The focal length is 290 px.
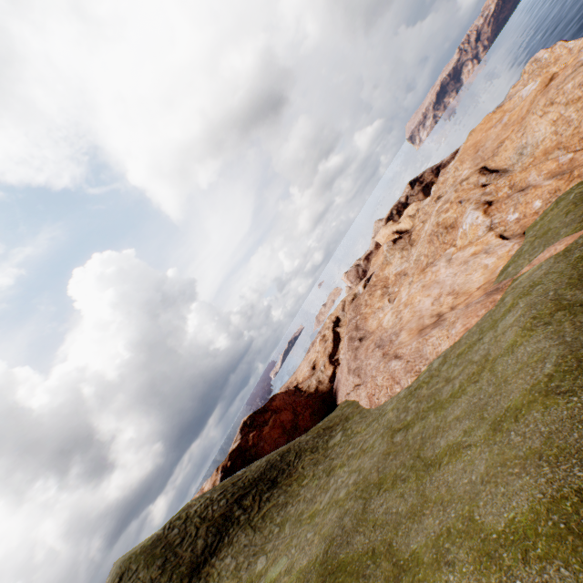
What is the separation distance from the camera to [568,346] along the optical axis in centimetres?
728

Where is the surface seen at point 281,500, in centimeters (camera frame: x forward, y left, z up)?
(1858, 67, -1332)

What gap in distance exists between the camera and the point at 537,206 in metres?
18.4

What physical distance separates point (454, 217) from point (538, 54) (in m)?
44.7

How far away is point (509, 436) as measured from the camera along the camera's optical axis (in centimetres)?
676

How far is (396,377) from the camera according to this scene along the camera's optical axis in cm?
1908

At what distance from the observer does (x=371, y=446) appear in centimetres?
1484

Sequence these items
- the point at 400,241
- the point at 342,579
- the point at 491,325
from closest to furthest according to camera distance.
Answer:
1. the point at 342,579
2. the point at 491,325
3. the point at 400,241

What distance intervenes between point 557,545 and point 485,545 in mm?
1382

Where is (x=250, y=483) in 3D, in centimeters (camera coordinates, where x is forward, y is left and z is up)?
(2202, 313, -1448)

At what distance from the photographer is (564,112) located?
819 inches

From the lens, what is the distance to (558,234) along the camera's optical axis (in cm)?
1348

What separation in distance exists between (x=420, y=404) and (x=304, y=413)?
96.7ft

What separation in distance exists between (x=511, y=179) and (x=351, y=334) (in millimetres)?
23668

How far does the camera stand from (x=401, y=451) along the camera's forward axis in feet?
38.4

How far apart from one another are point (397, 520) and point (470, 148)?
41601 millimetres

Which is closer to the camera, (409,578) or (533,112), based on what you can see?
(409,578)

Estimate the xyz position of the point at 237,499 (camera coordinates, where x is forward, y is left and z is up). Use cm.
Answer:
(2077, 386, -1483)

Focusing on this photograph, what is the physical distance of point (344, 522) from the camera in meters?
10.5

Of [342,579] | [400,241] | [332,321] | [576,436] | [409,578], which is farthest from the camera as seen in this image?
[332,321]

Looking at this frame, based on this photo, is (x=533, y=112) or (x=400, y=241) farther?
(x=400, y=241)

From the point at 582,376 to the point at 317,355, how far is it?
56.3 m

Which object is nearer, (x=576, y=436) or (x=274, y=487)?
(x=576, y=436)
